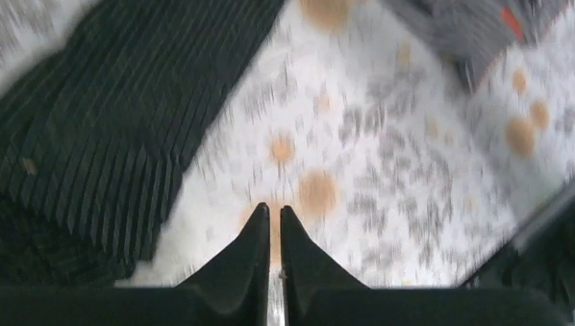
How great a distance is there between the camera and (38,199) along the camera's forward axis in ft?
0.63

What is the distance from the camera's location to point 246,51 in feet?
0.84

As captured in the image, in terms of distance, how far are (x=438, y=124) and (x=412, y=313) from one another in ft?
1.07

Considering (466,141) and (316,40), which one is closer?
(316,40)

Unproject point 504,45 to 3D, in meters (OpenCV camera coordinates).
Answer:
(0.190, -0.103, 0.362)

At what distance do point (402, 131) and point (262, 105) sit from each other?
11.6 centimetres

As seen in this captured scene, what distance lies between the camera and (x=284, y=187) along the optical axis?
26.5 cm

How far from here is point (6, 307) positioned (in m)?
0.03

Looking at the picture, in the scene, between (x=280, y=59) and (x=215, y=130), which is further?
(x=280, y=59)

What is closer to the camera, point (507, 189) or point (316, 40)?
point (316, 40)

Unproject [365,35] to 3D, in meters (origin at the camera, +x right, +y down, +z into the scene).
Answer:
(0.060, -0.098, 0.315)

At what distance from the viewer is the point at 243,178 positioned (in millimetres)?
254

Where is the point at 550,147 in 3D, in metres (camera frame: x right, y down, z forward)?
(0.253, -0.015, 0.397)

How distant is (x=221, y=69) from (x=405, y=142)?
153 mm

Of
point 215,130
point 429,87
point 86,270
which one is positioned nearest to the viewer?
point 86,270

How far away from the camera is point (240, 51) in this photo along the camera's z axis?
9.92 inches

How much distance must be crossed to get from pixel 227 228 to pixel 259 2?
13.9cm

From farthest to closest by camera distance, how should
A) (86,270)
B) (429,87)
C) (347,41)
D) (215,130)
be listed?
(429,87), (347,41), (215,130), (86,270)

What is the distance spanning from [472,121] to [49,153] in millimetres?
317

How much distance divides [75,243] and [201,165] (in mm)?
79

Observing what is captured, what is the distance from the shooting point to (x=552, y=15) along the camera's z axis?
0.39 meters

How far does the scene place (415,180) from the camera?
1.034 ft

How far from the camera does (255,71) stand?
26.9 cm
